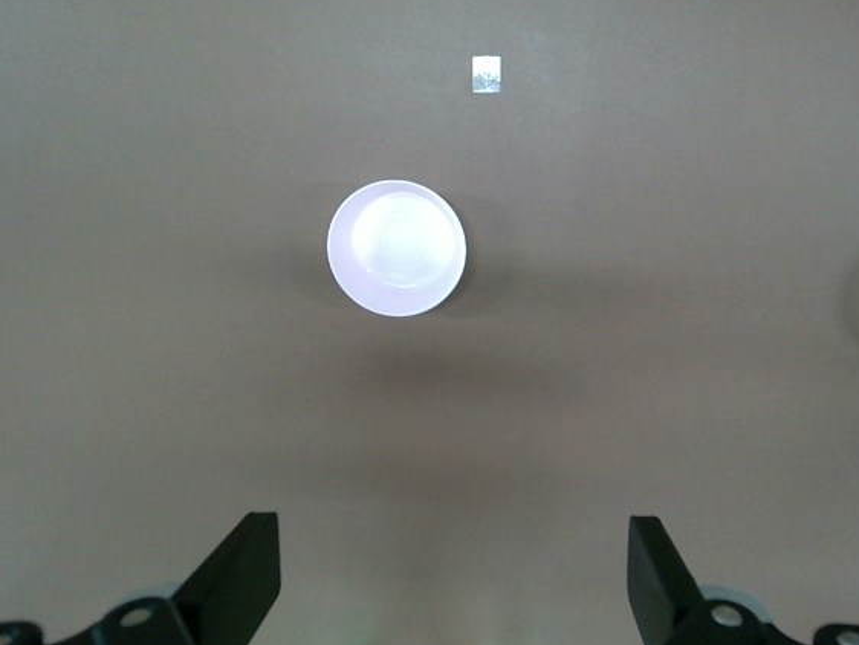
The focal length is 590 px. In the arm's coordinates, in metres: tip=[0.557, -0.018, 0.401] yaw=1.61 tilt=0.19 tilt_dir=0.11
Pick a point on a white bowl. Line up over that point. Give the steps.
White bowl: pixel (395, 239)
Where the gripper would land: (475, 248)
Offset right in the image ≈ -0.076 m
Offset up in the image ≈ 0.011 m
Image right, in the arm's axes = (cos(yaw), sin(yaw)) = (cos(1.61), sin(1.61)) = (-0.039, 0.999)
Image up, in the arm's axes = (-sin(yaw), cos(yaw)) = (-0.999, -0.039)
Move = offset right × image right + offset up × image up = -0.076 × (-0.039, 0.999) + 0.011 × (-0.999, -0.039) = (-0.008, -0.076) m
Target = tip + move = (0.557, -0.018) + (-0.008, -0.076) = (0.549, -0.094) m
Length of the move = √((-0.008)² + (-0.076)²) = 0.076 m
Lined up already (within 0.02 m)? 0.076 ≥ 0.02, so no
